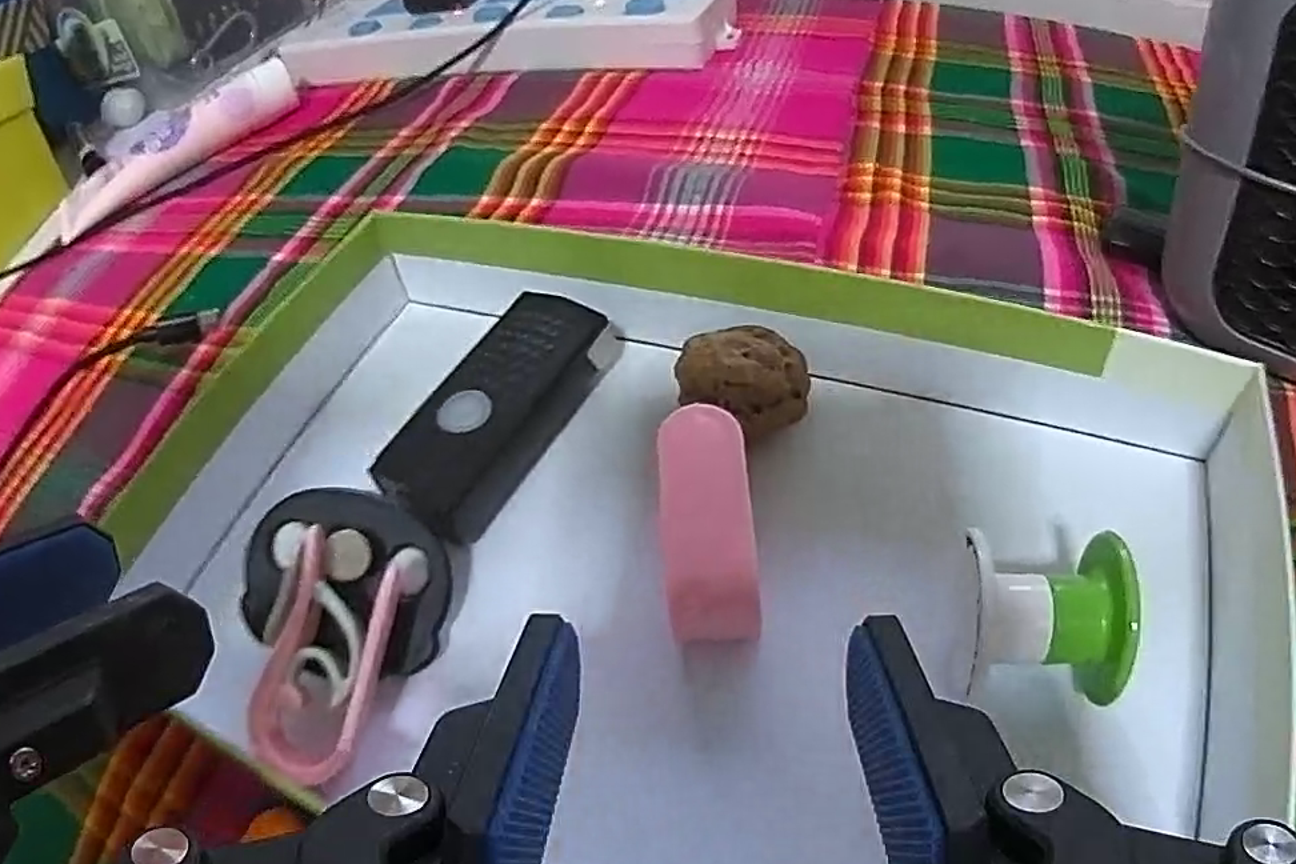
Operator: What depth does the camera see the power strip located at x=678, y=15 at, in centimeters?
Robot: 33.3 cm
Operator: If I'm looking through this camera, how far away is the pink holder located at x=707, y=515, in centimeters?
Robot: 15.6 cm
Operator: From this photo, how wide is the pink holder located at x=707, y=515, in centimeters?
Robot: 1.8 cm
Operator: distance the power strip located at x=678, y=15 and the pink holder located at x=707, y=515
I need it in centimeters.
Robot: 26.8 cm
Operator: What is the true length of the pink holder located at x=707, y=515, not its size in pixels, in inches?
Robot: 1.9 in
